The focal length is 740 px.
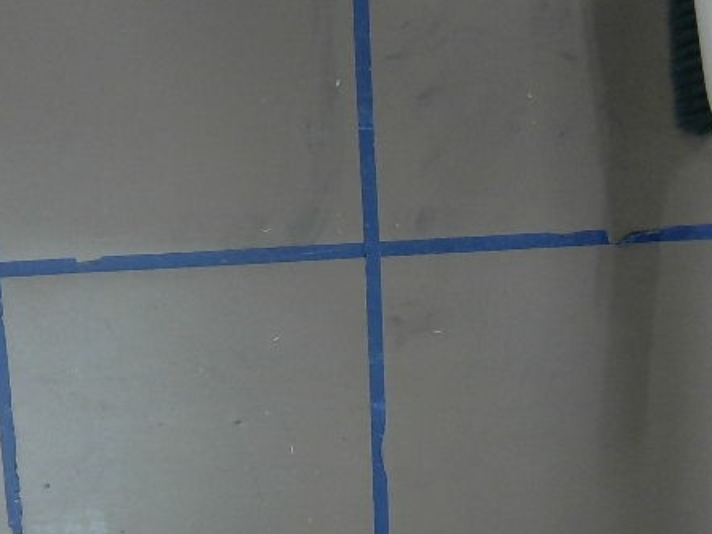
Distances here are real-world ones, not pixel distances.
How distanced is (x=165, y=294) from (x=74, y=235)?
0.224ft

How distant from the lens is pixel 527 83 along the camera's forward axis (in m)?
0.481

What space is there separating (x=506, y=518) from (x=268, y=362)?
194 mm

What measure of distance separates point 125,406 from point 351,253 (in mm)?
179

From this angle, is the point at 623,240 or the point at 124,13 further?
the point at 623,240

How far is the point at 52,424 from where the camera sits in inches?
18.58

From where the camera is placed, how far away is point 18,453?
471 millimetres

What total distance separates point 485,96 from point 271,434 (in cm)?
25.7

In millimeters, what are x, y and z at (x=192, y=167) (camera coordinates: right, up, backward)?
(-103, 63, -467)

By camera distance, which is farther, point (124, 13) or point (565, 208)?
point (565, 208)

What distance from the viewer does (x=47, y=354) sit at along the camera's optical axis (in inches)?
18.43

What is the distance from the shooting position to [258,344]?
48.0 centimetres

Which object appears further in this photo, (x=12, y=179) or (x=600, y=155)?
(x=600, y=155)

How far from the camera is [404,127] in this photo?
47.7cm

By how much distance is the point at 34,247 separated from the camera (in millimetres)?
462

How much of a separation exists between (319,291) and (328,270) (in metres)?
0.015

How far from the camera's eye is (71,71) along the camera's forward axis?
456 mm

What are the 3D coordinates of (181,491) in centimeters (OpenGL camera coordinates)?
(-11.6, -15.0, -48.2)

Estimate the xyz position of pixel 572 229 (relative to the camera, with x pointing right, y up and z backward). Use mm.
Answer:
(139, 24, -491)

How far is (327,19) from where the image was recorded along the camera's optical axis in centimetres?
46.8

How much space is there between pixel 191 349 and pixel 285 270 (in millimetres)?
80
